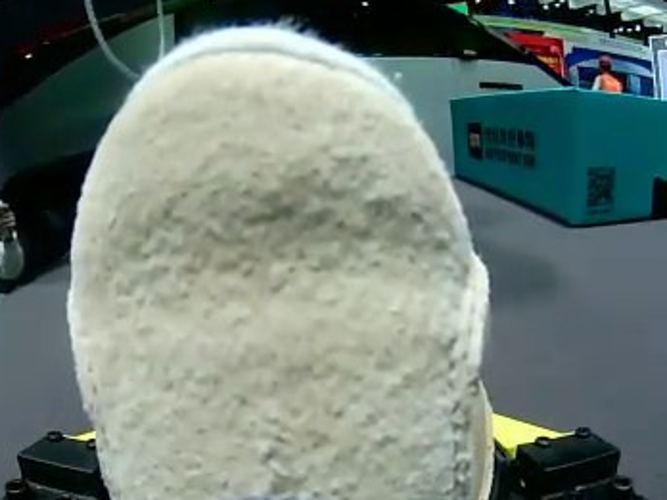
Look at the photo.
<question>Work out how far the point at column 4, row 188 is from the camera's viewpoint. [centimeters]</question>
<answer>234.8 cm</answer>
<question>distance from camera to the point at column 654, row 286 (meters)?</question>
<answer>0.225 m</answer>
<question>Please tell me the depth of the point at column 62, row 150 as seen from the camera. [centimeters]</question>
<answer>234.5 cm</answer>
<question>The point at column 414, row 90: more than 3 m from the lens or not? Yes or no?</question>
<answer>No</answer>
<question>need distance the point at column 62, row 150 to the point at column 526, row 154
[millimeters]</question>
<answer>2921 mm</answer>
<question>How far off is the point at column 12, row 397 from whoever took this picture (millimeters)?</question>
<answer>174 mm</answer>
